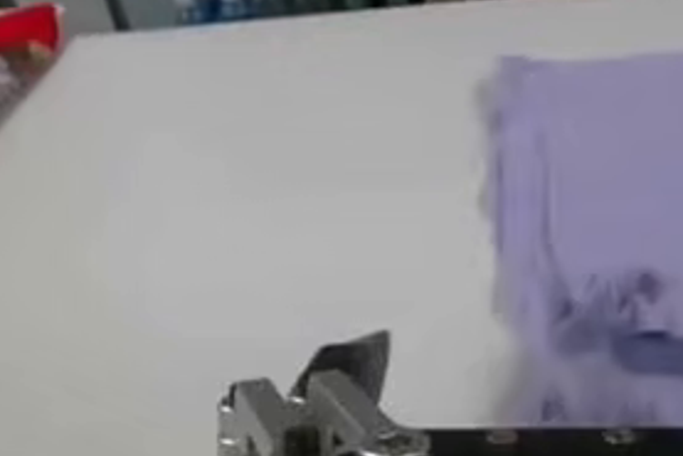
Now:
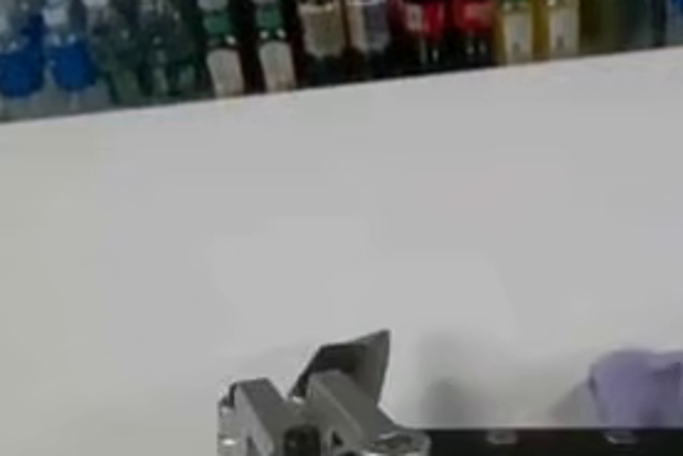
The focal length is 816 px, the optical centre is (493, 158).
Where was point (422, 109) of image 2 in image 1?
[451, 22]
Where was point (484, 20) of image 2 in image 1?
hidden
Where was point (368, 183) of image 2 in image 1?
[403, 61]
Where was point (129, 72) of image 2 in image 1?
hidden
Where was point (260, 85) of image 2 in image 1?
hidden
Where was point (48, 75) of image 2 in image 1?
hidden
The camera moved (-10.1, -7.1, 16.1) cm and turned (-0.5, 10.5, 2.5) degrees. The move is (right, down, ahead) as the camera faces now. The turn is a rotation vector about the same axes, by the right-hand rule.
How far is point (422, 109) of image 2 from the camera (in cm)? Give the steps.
Same point in image 1: (451, 22)
Lens distortion: small
With the camera's turn undone = (451, 22) rotated by (0.5, -10.5, -2.5) degrees = (291, 16)
Disparity in x = 291 - 422 = -131 px
Pixels from centre = 291 - 493 = -202 px
Depth = (focal length * move right - pixels from centre * move ahead) / disparity = (816 * (-10.1) - (-202) * 16.1) / (-131) = (-8241.6 - (-3252.2)) / (-131) = -4989.4 / (-131) = 38.1 cm
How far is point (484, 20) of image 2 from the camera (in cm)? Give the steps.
Same point in image 1: hidden, so can't triangulate
Depth by eye ≈ 122.6 cm
